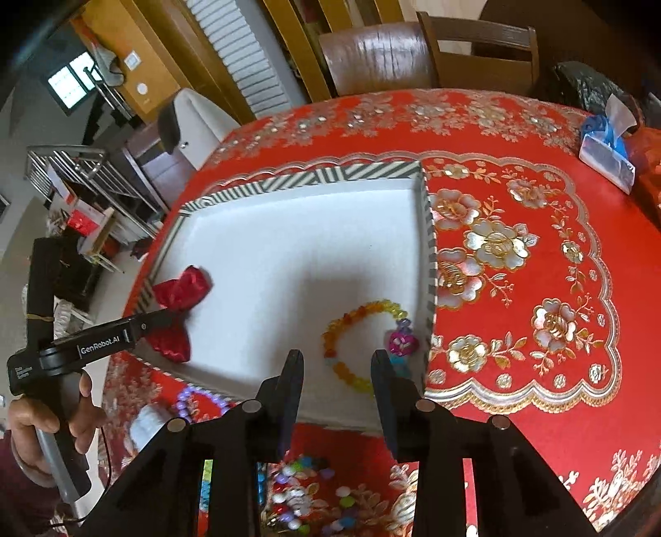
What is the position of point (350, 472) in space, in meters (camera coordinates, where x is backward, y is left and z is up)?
(-0.150, -0.012, -0.129)

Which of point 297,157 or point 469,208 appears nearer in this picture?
point 469,208

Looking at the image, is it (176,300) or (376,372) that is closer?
(376,372)

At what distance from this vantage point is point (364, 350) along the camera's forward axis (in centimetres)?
18.5

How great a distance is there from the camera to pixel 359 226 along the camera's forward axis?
0.781ft

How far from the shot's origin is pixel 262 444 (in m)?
0.07

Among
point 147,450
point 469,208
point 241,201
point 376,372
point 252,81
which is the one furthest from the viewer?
point 252,81

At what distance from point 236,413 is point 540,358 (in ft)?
0.66

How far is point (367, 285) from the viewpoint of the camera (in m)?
0.21

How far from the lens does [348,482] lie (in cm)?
14.7

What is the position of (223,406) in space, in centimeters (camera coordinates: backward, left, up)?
(-19.6, 9.7, -10.0)

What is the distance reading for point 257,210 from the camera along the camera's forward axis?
0.978 feet

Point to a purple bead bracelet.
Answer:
[194, 403]

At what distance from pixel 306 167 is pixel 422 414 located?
329mm

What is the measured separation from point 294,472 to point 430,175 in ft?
1.03

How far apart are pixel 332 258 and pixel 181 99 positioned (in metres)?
0.82

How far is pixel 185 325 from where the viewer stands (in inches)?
9.96

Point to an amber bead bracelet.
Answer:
[351, 331]

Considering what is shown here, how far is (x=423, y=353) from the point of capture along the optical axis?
0.15 meters
